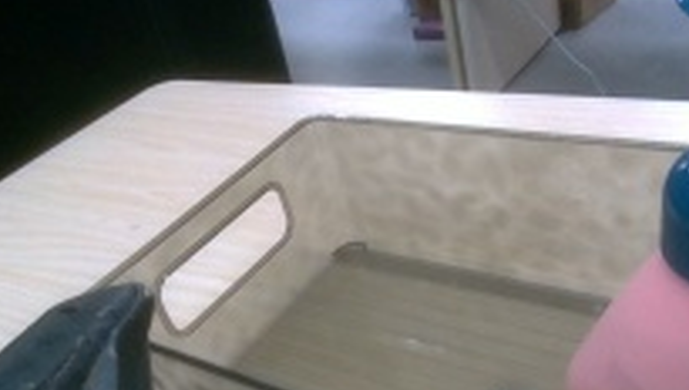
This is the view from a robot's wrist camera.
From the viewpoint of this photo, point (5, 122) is 49.4 in away.
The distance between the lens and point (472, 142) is 12.6 in.
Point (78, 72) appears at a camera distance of 56.0 in.
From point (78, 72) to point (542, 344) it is 51.0 in.
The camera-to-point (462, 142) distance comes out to 12.7 in.
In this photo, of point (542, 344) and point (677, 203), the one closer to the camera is point (677, 203).
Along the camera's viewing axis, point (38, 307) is 16.6 in out.
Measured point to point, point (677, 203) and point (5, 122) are 50.6 in apart.
